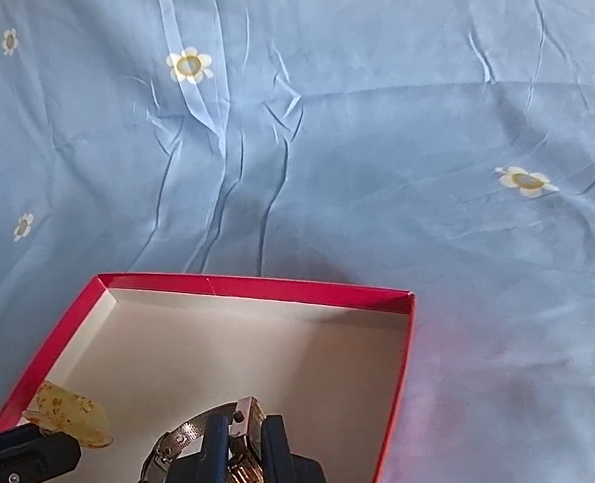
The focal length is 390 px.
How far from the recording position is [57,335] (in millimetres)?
213

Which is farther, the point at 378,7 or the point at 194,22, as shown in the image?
the point at 194,22

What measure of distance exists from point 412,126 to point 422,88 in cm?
4.3

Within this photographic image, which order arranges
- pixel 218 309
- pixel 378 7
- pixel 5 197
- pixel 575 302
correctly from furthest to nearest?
pixel 5 197
pixel 378 7
pixel 218 309
pixel 575 302

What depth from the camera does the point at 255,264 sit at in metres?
0.26

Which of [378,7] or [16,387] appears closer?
[16,387]

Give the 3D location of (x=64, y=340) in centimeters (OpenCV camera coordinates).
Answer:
(-15.3, 6.1, 21.8)

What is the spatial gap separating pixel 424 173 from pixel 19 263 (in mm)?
449

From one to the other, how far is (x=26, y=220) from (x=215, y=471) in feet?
1.74

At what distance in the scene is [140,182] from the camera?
39.6 cm

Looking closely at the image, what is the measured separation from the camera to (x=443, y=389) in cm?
16.0

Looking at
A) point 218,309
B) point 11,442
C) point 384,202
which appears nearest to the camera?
point 11,442

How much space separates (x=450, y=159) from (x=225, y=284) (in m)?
0.20

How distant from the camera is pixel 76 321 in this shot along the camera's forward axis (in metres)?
0.23

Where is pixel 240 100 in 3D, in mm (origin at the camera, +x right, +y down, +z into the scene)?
(-52, -143, 370)

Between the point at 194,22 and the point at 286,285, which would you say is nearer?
the point at 286,285

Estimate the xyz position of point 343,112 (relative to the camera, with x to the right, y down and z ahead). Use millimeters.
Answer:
(44, -120, 348)

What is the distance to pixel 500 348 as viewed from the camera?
0.539 ft

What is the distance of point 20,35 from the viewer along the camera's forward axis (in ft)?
1.31

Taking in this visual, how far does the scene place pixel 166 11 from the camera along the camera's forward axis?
362 mm

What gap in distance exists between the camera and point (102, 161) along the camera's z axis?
41.5 cm

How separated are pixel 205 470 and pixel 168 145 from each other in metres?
0.37

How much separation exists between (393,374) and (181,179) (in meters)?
0.29
